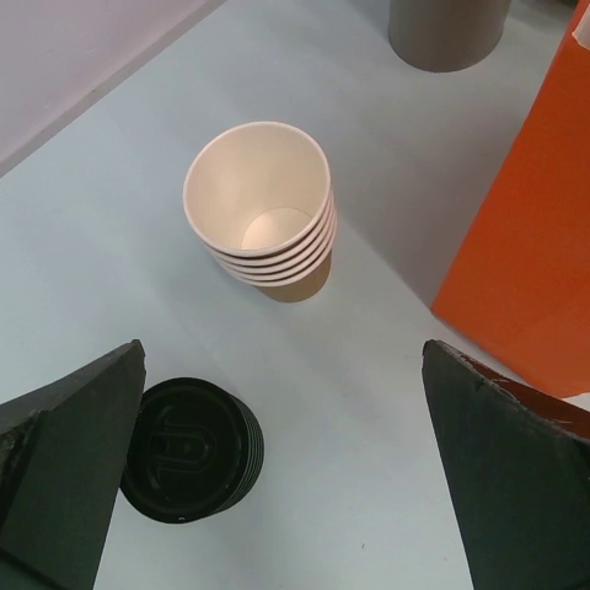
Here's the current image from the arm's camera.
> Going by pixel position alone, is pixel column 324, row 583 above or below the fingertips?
below
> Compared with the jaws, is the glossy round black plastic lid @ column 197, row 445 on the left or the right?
left
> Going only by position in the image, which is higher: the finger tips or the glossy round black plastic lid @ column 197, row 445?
the finger tips
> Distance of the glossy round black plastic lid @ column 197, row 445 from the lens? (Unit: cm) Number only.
31.5
